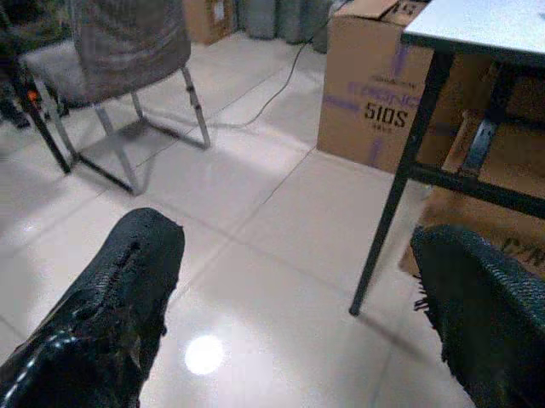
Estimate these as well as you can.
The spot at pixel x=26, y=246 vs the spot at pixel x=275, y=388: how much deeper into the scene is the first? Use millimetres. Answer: It's 305 mm deeper.
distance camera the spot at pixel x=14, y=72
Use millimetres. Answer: Around 1062 mm.
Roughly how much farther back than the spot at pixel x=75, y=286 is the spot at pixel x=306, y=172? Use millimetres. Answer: 1216 mm farther.
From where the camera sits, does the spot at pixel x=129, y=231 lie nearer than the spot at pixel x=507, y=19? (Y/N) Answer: Y.
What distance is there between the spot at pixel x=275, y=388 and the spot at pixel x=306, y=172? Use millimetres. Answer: Close to 745 mm.
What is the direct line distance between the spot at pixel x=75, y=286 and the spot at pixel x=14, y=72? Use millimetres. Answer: My estimate is 1314 mm.
